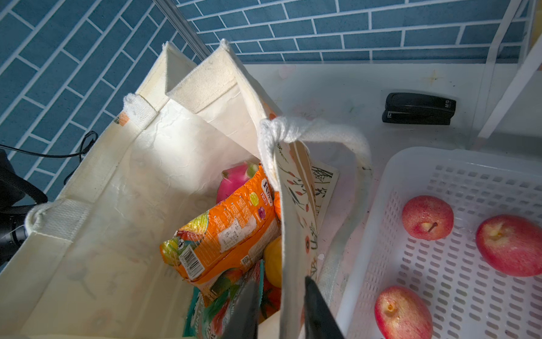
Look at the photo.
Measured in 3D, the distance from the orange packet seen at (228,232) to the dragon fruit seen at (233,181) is 7.9 centimetres.
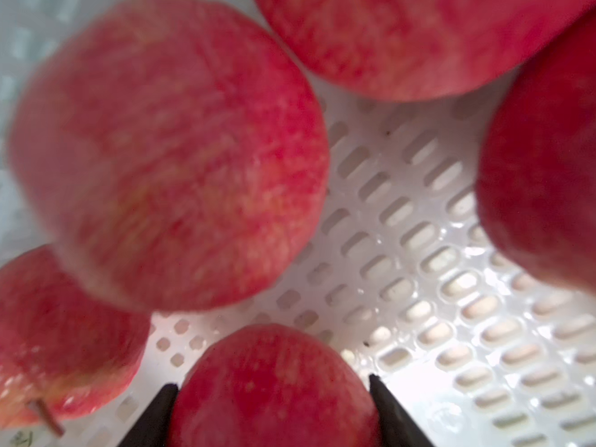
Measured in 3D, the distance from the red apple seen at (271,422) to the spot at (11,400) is 7.3 centimetres.
